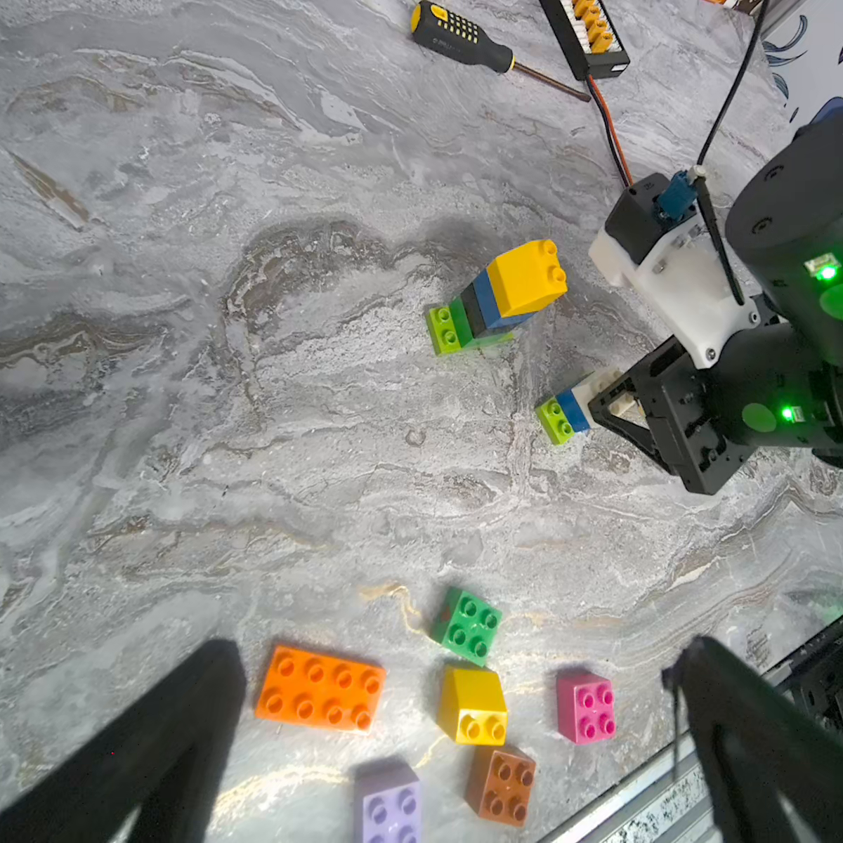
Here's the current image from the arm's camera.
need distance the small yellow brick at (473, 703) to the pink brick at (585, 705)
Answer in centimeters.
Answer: Estimated: 8.4 cm.
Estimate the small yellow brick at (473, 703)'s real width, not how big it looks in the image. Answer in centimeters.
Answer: Something like 4.0 cm.
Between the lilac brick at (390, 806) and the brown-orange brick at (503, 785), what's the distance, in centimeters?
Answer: About 6.8 cm, straight-line.
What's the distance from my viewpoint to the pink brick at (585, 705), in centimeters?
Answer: About 30.5 cm.
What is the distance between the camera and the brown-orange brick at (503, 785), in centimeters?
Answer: It's 27.5 cm away.
